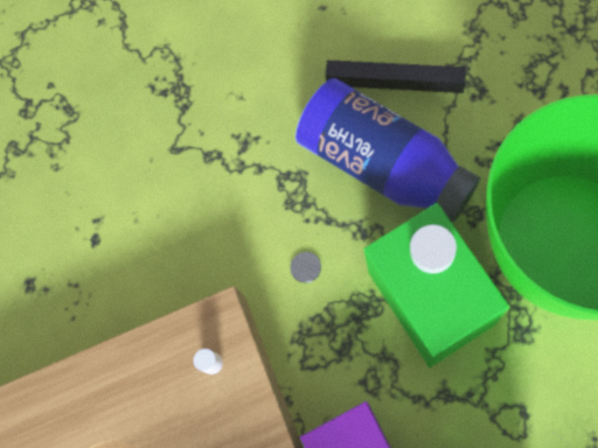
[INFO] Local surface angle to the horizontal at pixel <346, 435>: 0°
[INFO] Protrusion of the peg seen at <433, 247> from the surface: 8 millimetres
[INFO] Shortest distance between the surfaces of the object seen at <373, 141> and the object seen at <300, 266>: 51 millimetres
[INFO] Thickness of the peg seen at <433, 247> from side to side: 22 millimetres
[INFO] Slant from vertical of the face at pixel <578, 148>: 11°
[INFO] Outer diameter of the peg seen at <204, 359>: 11 millimetres
